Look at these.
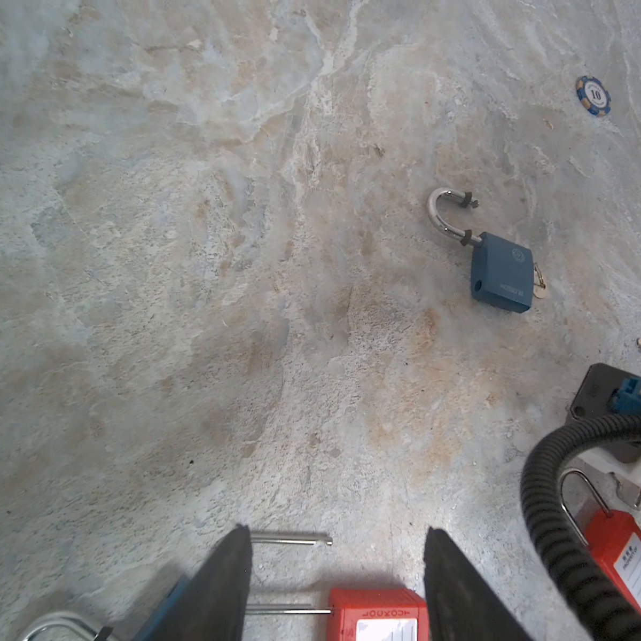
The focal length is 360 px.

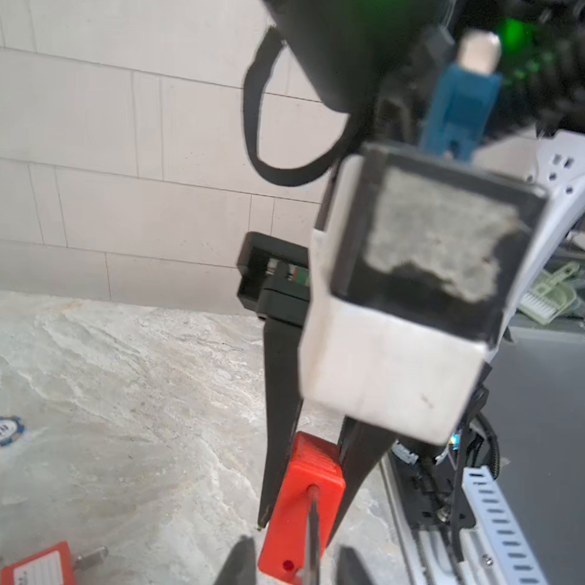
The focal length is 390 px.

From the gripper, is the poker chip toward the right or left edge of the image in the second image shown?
Left
